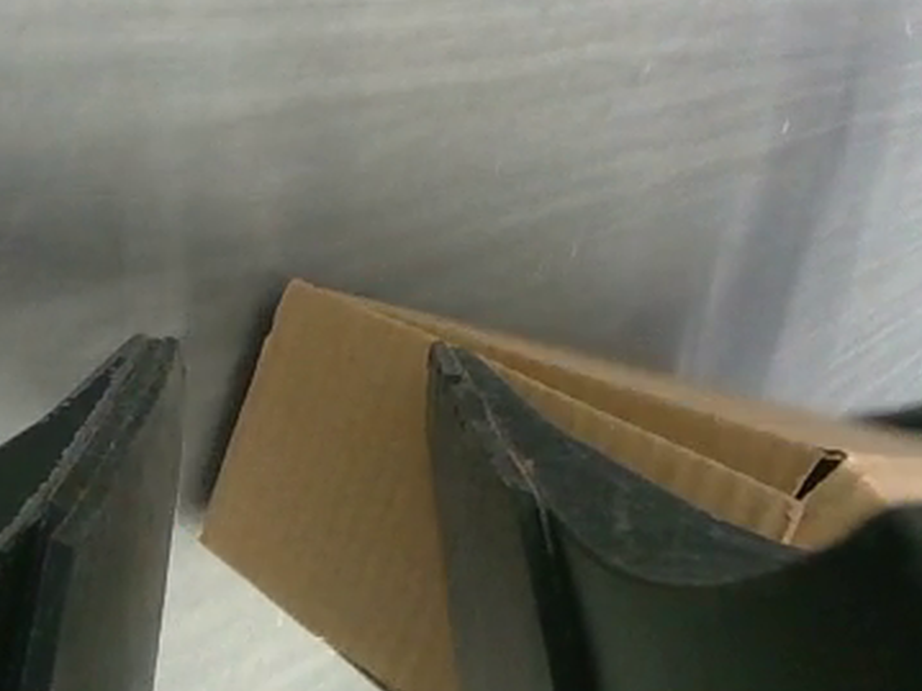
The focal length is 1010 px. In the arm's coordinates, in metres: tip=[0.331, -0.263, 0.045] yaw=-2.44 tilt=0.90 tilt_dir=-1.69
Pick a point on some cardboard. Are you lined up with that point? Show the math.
Cardboard: at (319, 504)
Where the gripper would land if it went straight down: (181, 309)
Error right in the image: about 0.008 m
Error up in the image: about -0.031 m
Image right, in the arm's axes = (cos(yaw), sin(yaw)) = (cos(-2.44), sin(-2.44)) = (-0.764, -0.645)
Image up, in the arm's axes = (-sin(yaw), cos(yaw)) = (0.645, -0.764)
Move = error right * image right + error up * image up = 0.008 * (-0.764, -0.645) + (-0.031) * (0.645, -0.764) = (-0.026, 0.019) m
Target = tip + move = (0.331, -0.263) + (-0.026, 0.019) = (0.305, -0.244) m
Distance to move = sqrt((-0.026)^2 + 0.019^2) = 0.032 m
Lined up (within 0.02 m)? 0.032 >= 0.02, so no
